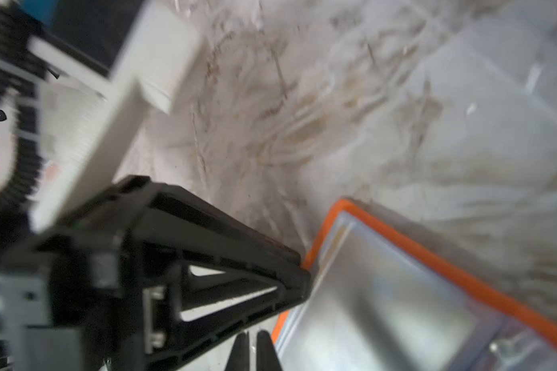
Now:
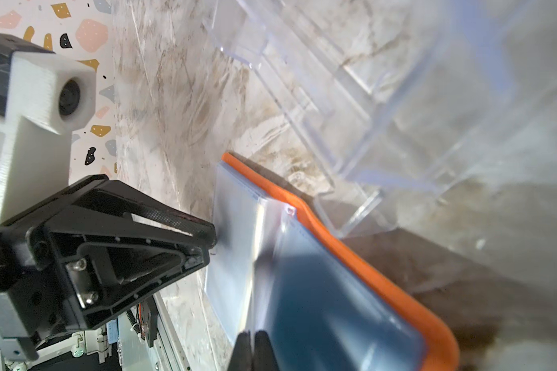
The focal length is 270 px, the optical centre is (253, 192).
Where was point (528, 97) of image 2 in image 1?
out of view
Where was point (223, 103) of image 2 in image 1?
[361, 132]
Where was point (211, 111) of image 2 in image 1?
[326, 134]
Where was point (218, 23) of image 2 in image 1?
[378, 25]
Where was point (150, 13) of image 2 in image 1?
out of view
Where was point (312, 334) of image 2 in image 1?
out of view
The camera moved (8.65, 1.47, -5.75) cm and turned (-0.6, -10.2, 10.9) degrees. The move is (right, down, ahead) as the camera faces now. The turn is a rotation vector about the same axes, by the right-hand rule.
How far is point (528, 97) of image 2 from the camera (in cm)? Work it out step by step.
Match in image 1: out of view, so can't triangulate
Estimated depth ≈ 6.0 cm
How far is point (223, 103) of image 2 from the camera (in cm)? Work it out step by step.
Match in image 1: (361, 132)
Lens distortion: small
Without the rotation = (361, 132) rotated by (0.6, 10.2, -10.9) degrees = (406, 97)
Shift in x = 406 - 223 = 183 px
Pixels from centre = 406 - 253 = 153 px
Depth = (focal length · move right - pixels from centre · move ahead) / shift = (270 · 8.65 - 153 · (-5.75)) / 183 = (2335.5 - (-879.75)) / 183 = 3215.25 / 183 = 17.6 cm
